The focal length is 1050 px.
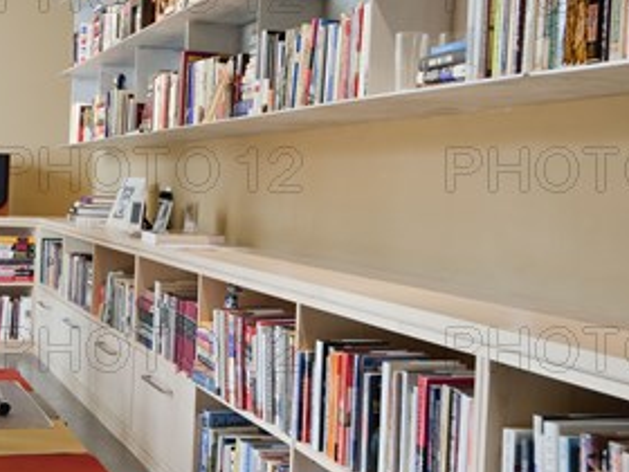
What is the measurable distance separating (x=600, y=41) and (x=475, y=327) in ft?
1.79

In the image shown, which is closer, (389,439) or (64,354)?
(389,439)

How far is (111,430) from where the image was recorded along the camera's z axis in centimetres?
444

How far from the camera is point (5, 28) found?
7.17m

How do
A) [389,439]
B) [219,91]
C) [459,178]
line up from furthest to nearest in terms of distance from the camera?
[219,91] > [459,178] > [389,439]

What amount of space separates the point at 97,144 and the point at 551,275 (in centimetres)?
403

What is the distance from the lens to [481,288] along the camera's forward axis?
2.70 meters

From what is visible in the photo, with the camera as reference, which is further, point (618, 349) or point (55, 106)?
point (55, 106)

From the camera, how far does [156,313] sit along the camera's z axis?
3.82 m

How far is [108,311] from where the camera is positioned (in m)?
4.53

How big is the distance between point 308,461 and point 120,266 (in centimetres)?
241

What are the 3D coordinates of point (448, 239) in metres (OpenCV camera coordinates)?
(0.36, 0.01, 2.89)

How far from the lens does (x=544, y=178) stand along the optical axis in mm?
2510

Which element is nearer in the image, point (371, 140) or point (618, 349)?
point (618, 349)

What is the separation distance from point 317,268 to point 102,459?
1474 mm

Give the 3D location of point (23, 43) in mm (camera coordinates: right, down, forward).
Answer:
(-2037, -1347, 7221)

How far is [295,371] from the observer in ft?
8.74

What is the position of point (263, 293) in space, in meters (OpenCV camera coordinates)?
(-0.14, 0.16, 2.92)

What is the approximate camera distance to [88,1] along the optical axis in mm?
6829

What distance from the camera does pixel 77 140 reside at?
6262 millimetres

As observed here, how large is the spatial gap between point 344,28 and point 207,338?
3.42ft

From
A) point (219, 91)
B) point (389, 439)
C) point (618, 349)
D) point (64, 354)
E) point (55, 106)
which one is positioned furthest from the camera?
point (55, 106)

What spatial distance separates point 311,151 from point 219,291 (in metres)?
0.71
